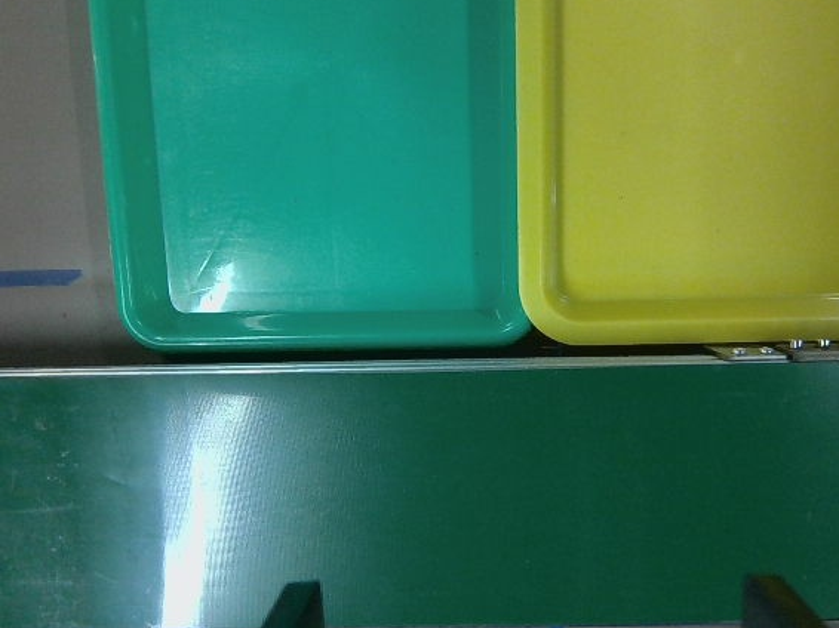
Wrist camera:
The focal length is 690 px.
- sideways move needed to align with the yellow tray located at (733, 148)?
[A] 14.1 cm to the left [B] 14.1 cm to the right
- B
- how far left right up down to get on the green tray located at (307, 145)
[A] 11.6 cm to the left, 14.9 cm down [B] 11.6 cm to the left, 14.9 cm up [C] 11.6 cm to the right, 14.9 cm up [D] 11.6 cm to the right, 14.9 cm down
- B
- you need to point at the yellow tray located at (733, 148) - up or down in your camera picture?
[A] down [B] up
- B
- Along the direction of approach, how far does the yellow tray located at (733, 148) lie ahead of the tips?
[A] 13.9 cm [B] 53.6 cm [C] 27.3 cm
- C
